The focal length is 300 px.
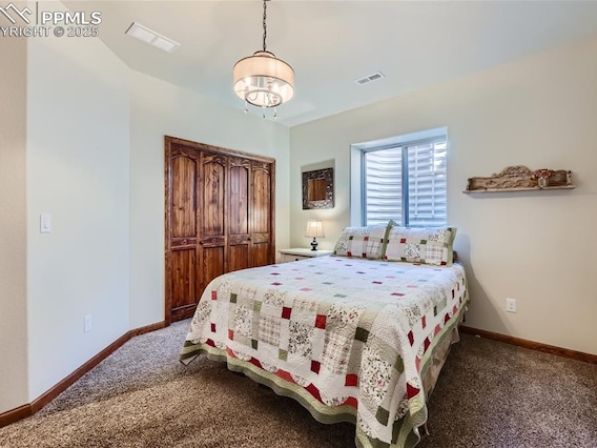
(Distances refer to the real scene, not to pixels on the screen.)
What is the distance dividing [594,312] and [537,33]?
7.38ft

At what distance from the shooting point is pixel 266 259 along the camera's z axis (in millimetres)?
4451

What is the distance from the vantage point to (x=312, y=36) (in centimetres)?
237

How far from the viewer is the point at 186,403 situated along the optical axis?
1881 millimetres

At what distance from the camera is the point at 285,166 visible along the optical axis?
4675 mm

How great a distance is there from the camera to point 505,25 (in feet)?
7.21

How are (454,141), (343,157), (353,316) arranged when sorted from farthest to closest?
(343,157) > (454,141) > (353,316)

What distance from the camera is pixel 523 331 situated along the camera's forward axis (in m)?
2.63

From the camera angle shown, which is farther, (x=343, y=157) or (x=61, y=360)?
(x=343, y=157)

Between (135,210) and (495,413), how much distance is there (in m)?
3.32

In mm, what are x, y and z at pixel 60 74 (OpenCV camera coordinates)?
(-1622, -1023, 2082)

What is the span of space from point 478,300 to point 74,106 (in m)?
3.82

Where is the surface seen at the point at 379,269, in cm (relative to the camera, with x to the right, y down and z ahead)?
(72, 40, 259)

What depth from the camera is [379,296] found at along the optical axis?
1.71 m

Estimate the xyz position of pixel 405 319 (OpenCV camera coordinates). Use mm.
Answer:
(530, 470, 1463)

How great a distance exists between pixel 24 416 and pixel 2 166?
1.44 metres

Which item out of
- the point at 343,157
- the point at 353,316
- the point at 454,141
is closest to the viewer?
the point at 353,316

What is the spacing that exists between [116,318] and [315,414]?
2150mm

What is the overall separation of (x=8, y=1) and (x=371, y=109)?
328 cm

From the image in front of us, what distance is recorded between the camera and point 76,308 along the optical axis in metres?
2.23

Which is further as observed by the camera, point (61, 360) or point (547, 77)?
point (547, 77)

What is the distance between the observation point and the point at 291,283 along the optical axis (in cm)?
202

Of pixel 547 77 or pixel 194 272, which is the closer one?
pixel 547 77
